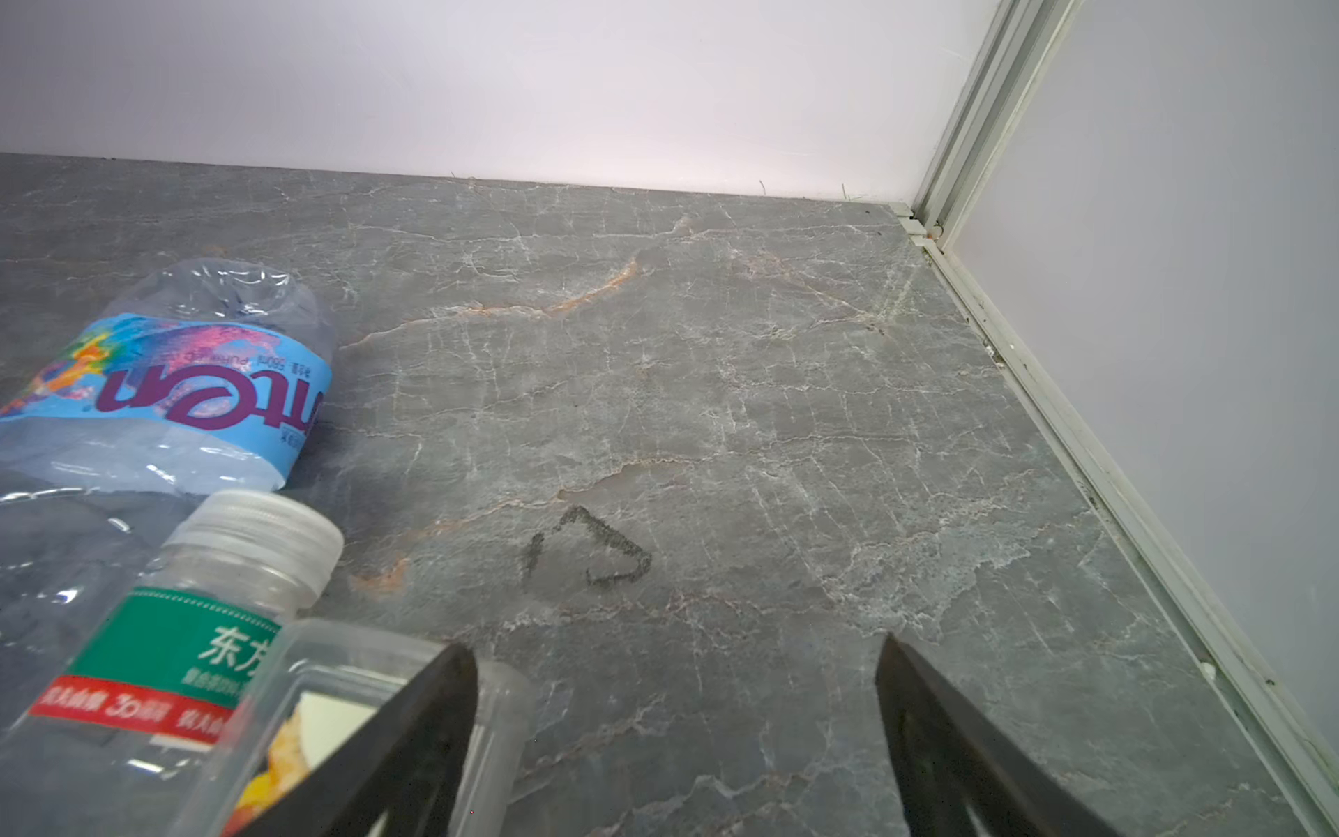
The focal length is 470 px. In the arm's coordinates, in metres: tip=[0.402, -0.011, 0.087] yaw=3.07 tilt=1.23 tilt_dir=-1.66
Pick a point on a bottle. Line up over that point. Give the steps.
Bottle: at (220, 565)
Going straight down, the gripper lands at: (662, 750)
Gap right in the image: about -0.131 m
Gap up in the image: about 0.033 m
Image right, in the arm's axes = (cos(yaw), sin(yaw)) = (cos(3.07), sin(3.07)) = (-0.997, 0.072)
Image up, in the arm's axes = (-sin(yaw), cos(yaw)) = (-0.072, -0.997)
Move = gap right * image right + gap up * image up = -0.131 * (-0.997, 0.072) + 0.033 * (-0.072, -0.997) = (0.128, -0.042) m
Goal = tip + move = (0.402, -0.011) + (0.128, -0.042) = (0.530, -0.053) m
Length of the move = sqrt(0.128^2 + (-0.042)^2) = 0.135 m
Lined up already (within 0.02 m)? 0.135 >= 0.02, so no
